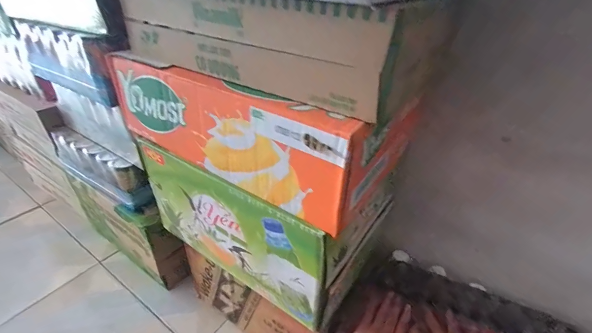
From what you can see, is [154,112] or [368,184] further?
[154,112]

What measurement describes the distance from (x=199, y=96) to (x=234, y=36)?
87 millimetres

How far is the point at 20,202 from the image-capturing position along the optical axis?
1098 millimetres

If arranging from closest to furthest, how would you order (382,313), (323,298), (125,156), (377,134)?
(377,134) → (323,298) → (382,313) → (125,156)

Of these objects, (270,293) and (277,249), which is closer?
(277,249)

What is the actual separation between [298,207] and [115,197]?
21.10 inches

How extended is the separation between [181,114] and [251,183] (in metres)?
0.140

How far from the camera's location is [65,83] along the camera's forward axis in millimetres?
568

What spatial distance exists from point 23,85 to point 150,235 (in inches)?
23.10

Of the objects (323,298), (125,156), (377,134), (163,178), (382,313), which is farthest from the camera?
(125,156)

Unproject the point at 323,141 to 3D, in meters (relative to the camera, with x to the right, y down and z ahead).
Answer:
(0.026, -0.024, 0.281)

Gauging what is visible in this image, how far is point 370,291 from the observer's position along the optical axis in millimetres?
485

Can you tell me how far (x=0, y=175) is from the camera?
1164 mm

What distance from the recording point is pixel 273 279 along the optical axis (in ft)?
1.444

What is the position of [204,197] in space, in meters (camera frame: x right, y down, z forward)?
(-0.137, 0.047, 0.447)

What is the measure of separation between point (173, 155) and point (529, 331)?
58.4 centimetres

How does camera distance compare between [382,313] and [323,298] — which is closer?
[323,298]

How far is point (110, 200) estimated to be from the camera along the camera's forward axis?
2.315ft

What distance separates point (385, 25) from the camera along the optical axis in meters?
0.232

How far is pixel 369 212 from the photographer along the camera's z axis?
460mm

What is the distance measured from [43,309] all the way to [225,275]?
0.466m

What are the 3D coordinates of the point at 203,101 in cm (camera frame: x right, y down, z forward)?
(-11.2, -7.8, 36.2)

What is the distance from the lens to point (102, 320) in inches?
26.34
